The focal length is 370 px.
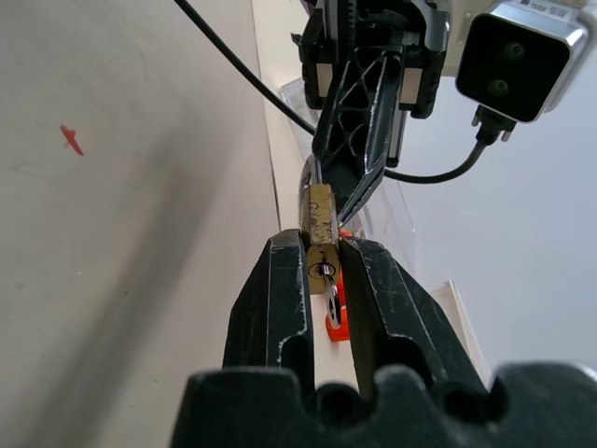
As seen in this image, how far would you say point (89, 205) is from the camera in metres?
0.178

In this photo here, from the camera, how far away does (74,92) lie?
18.7cm

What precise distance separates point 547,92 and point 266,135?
298mm

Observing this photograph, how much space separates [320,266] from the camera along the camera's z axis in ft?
0.326

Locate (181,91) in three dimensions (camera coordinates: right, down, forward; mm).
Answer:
(-86, -99, 278)

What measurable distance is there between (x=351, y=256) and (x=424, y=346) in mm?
31

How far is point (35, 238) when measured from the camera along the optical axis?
0.150 meters

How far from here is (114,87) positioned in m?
0.216

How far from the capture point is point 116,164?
0.201 m

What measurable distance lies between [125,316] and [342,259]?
0.132 metres

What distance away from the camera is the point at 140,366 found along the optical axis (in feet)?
0.585

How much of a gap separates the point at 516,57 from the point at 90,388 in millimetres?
221

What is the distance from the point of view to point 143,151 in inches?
8.83

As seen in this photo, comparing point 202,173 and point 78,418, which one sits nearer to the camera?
point 78,418

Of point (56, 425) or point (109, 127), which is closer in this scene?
point (56, 425)

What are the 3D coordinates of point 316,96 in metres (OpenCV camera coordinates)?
(0.010, -0.057, 0.167)

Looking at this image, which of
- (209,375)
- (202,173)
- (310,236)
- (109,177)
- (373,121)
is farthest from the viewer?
(202,173)
